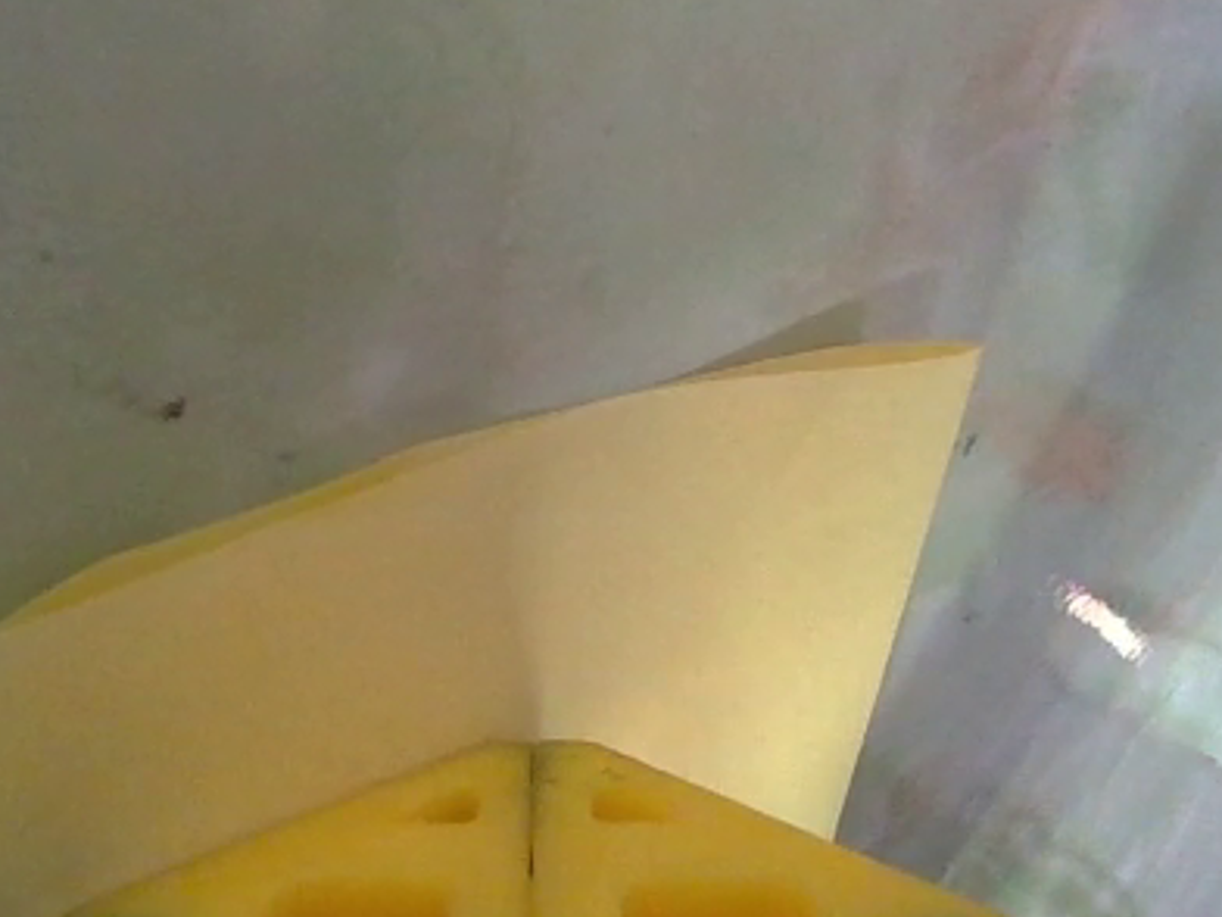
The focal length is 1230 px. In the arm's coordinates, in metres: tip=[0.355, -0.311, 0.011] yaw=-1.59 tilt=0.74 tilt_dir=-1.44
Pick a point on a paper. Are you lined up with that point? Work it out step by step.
Paper: pixel (519, 597)
Spot straight below the gripper: (531, 728)
Gap right in the picture ≈ -0.004 m
Gap up in the picture ≈ 0.016 m
Picture right, in the arm's axes = (cos(yaw), sin(yaw)) = (cos(-1.59), sin(-1.59)) = (-0.019, -1.000)
Picture up, in the arm's axes = (-sin(yaw), cos(yaw)) = (1.000, -0.019)
Move = gap right × picture right + gap up × picture up = -0.004 × (-0.019, -1.000) + 0.016 × (1.000, -0.019) = (0.016, 0.004) m
Target = tip + move = (0.355, -0.311) + (0.016, 0.004) = (0.371, -0.307) m
Length of the move = √(0.016² + 0.004²) = 0.016 m
Lined up (within 0.02 m)? 0.016 < 0.02, so yes
